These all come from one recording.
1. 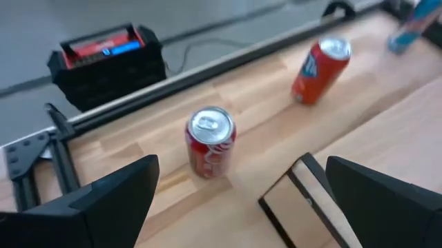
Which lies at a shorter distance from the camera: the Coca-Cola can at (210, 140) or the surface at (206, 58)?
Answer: Coca-Cola can at (210, 140)
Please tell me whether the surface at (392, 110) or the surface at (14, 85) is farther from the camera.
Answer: surface at (14, 85)
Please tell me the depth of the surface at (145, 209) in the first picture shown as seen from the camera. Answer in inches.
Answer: 3.6
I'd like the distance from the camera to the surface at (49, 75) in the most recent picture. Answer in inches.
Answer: 61.2
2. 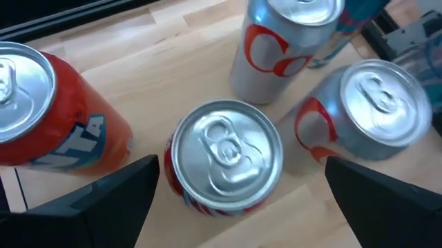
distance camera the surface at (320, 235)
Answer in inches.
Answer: 14.2
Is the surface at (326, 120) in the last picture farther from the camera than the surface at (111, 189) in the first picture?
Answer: Yes.
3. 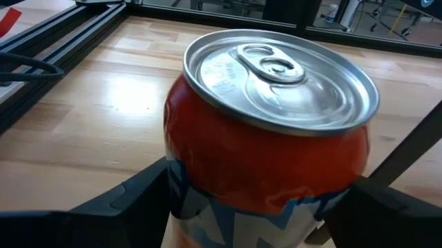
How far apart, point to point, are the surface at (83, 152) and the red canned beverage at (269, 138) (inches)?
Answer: 7.0
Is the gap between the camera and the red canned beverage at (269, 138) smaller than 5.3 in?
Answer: Yes.
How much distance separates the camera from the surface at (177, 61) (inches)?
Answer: 12.2
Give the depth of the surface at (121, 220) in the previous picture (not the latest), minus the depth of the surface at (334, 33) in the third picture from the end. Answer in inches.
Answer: -18.7
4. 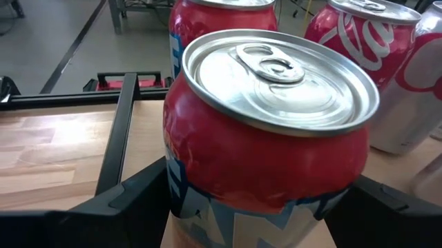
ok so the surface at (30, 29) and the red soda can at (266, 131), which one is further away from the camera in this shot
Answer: surface at (30, 29)
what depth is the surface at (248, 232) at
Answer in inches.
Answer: 2.7
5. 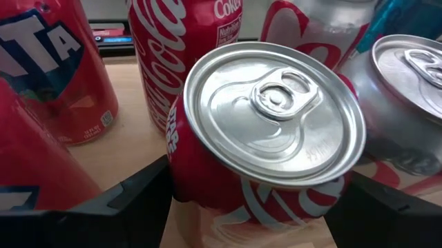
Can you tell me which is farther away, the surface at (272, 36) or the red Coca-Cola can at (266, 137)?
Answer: surface at (272, 36)
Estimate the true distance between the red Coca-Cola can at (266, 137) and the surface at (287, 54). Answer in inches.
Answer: 1.5
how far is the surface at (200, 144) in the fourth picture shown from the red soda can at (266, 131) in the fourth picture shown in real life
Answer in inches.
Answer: 0.7
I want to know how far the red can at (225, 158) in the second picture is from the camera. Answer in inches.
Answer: 4.4
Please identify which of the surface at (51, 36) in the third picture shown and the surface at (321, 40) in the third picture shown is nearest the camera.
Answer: surface at (51, 36) in the third picture shown
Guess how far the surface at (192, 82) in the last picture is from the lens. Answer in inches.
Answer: 2.7
